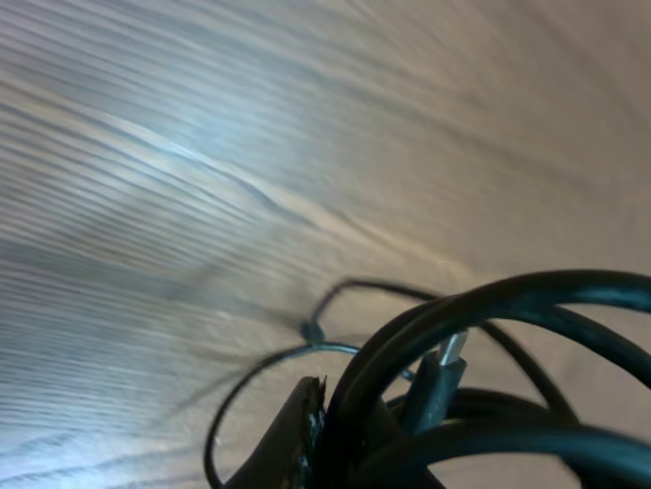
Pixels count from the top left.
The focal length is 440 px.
> What's the depth to point (373, 227) in metres? Return JSON.
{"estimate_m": 0.305}
> Length of the straight line joining point (596, 419) and point (240, 204) in metres? Return JSON.
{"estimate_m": 0.478}
> Who's farther from the camera here, point (82, 414) or point (587, 374)? Return JSON.
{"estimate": "point (587, 374)"}
> Which is nearer in depth, point (145, 288) or point (535, 44)? Return JSON.
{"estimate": "point (145, 288)"}
> Which is the far one, point (240, 204) or point (596, 419)? Return JSON.
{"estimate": "point (596, 419)"}
> how far away is point (82, 414) from point (145, 288)
Report lengths in metres. Return JSON.
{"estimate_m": 0.074}
